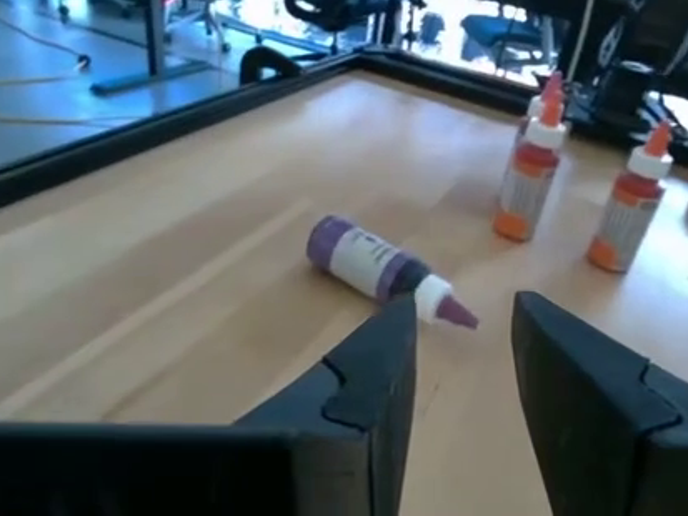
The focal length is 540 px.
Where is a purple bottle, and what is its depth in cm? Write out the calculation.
Location: (348, 252)
Edge pixels: (312, 233), (477, 324)
Size in pixels = sqrt((477 - 312)^2 + (324 - 233)^2) = 188 px
Actual size: about 11.9 cm
Distance = focal length * actual size / size in pixels = 540 * 11.9 / 188 = 34.2 cm
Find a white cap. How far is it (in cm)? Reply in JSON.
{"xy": [648, 165], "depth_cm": 38.2}
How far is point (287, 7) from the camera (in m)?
2.95
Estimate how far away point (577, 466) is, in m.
0.07
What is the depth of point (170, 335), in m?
0.29
